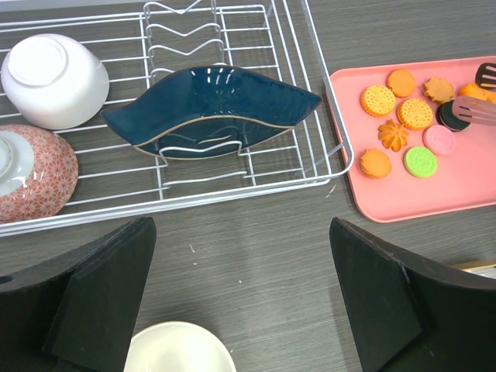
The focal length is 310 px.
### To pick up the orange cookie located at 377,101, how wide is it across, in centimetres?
4.8 centimetres

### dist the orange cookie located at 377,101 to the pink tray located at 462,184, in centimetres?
About 15.9 centimetres, straight-line.

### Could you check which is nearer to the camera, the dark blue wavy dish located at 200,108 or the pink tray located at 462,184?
It's the dark blue wavy dish.

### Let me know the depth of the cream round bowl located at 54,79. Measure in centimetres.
Depth: 30.9 centimetres.

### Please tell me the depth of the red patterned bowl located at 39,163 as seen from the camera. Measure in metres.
Roughly 0.297 metres from the viewpoint.

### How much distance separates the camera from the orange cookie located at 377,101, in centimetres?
41.6 centimetres or so.

